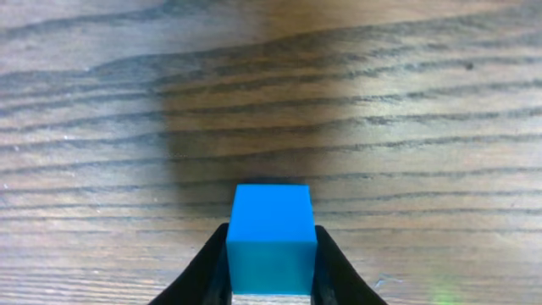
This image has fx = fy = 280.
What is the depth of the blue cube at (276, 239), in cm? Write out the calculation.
Actual span ≈ 2.5 cm
Opposite edges: (227, 239), (316, 239)
Apparent span = 316 − 227 = 89 px
Depth = focal length × actual span ÷ apparent span = 280 × 2.5 ÷ 89 = 7.9 cm
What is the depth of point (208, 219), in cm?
10.9
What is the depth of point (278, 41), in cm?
7.5
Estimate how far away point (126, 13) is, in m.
0.073
